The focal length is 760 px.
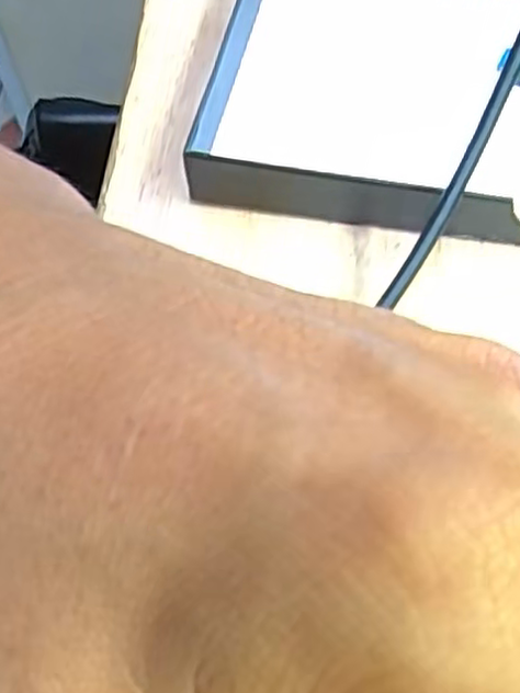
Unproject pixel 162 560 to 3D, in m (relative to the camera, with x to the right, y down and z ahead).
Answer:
(-0.009, 0.019, 0.066)

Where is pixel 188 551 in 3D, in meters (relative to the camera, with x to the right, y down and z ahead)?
(-0.006, 0.018, 0.065)

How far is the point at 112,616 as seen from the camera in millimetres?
69

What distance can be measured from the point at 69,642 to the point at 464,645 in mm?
37

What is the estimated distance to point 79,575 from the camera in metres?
0.069

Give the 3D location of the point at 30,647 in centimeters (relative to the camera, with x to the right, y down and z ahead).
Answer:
(-2.2, 2.8, 7.0)

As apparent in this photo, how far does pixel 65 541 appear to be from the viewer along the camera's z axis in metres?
0.069

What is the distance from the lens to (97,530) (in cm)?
6.9

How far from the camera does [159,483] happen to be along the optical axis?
6.8 cm

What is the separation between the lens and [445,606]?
0.183 ft

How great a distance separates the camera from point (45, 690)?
0.230 ft

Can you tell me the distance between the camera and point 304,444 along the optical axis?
0.064 m

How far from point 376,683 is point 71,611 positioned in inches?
1.15

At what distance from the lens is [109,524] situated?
2.69 inches

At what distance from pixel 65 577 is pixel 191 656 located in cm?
1.4

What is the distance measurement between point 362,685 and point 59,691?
0.098 ft
